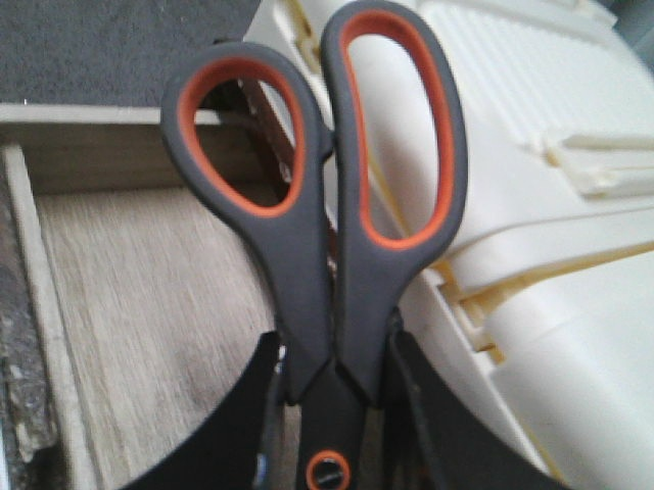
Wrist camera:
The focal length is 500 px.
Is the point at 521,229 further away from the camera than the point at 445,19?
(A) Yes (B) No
B
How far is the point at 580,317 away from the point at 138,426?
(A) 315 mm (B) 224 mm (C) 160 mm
C
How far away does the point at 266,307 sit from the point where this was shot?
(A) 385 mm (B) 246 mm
B
